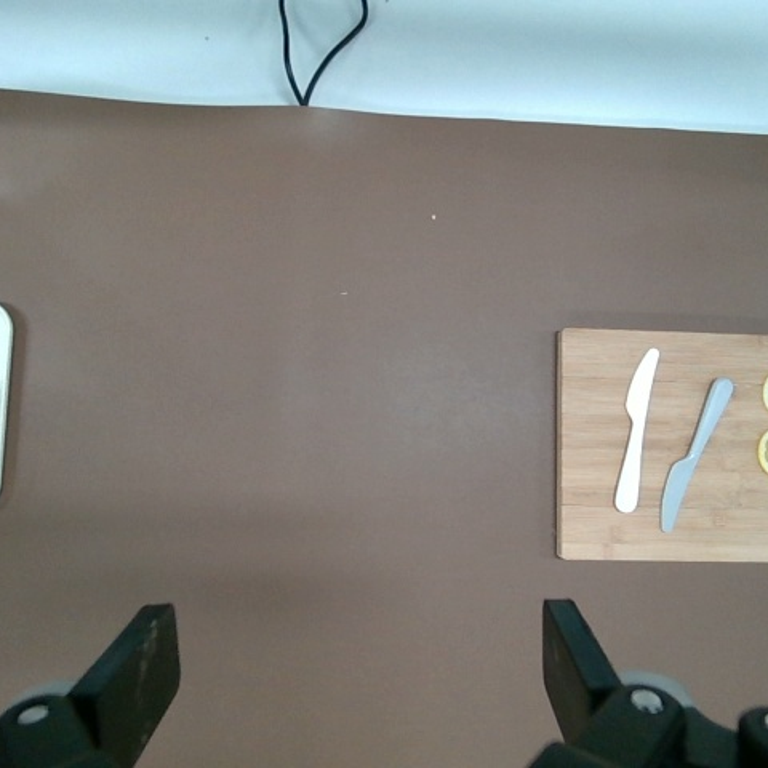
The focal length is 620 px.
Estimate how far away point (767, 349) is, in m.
0.660
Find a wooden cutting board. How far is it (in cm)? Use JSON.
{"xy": [740, 516], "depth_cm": 64.2}
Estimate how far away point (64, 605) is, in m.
0.609
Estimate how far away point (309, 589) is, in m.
0.623
